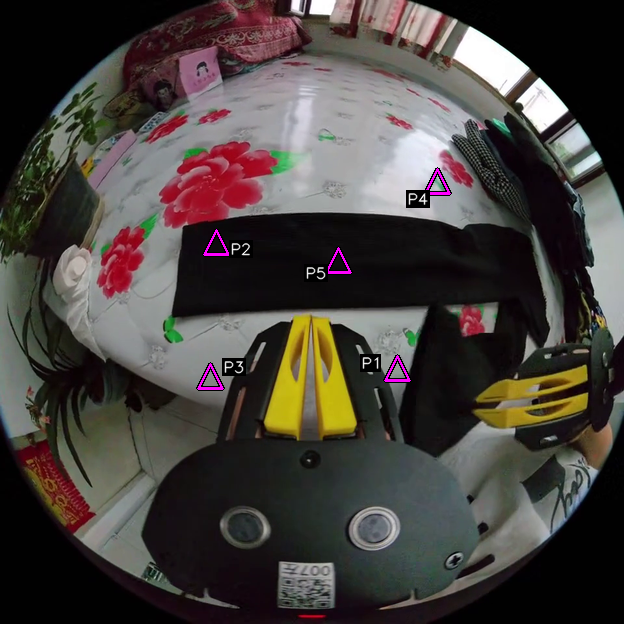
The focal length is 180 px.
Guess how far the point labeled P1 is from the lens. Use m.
The camera is 0.250 metres from the point labeled P1.
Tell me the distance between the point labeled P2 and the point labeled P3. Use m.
Around 0.196 metres, point to point.
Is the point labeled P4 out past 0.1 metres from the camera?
yes
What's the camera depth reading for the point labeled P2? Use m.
The camera is 0.241 metres from the point labeled P2.
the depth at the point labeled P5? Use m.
About 0.258 metres from the camera.
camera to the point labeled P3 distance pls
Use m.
It's about 0.222 metres away.
